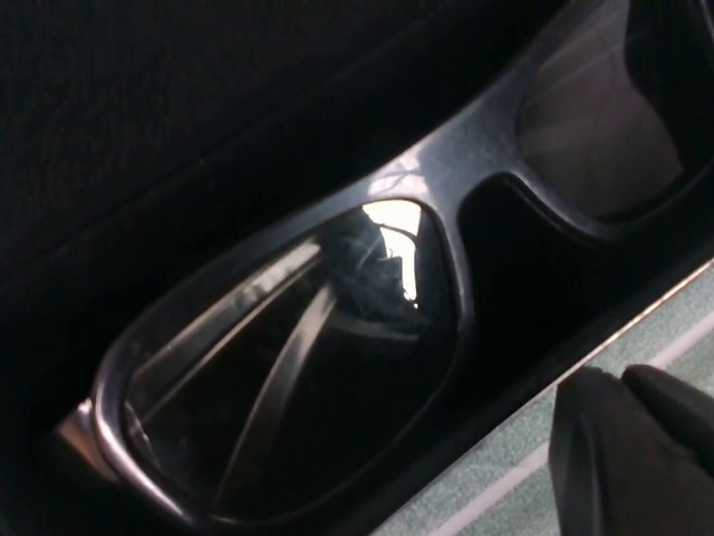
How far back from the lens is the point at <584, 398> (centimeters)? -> About 10.1 centimeters
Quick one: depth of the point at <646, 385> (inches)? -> About 4.0 inches
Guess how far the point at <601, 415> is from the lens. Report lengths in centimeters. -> About 9.4 centimeters
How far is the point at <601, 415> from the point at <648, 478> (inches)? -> About 0.6 inches
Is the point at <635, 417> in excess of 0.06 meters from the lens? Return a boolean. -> True
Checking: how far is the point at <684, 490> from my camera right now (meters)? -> About 0.075 meters
